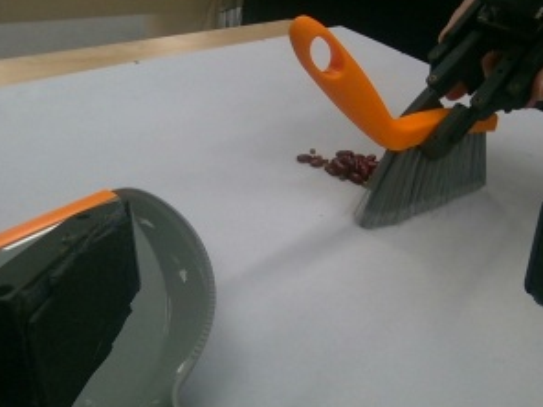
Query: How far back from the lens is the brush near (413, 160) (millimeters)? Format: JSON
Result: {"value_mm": 282}
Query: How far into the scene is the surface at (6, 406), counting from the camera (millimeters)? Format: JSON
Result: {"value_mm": 60}
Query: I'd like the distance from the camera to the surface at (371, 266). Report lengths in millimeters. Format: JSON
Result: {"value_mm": 257}
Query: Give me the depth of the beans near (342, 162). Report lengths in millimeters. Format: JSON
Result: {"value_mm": 344}
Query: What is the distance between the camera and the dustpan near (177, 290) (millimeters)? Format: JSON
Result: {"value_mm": 210}
